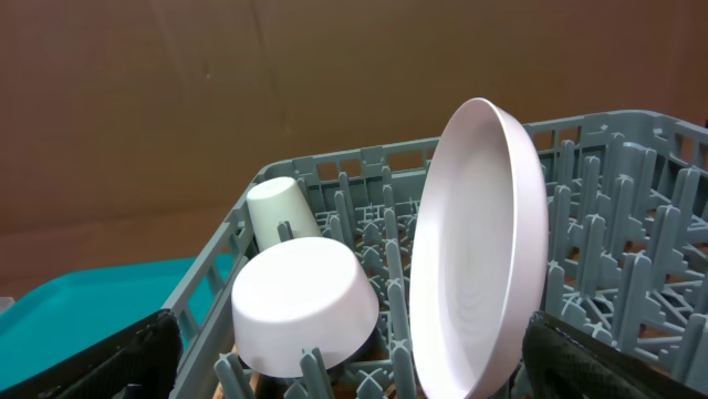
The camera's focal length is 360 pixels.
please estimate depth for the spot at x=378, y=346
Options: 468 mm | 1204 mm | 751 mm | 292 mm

292 mm

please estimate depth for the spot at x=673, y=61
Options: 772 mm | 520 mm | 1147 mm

520 mm

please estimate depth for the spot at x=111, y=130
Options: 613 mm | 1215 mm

613 mm

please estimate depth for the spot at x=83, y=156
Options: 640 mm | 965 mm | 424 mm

640 mm

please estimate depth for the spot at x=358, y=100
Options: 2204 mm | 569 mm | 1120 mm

569 mm

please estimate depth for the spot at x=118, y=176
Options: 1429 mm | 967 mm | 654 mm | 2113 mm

654 mm

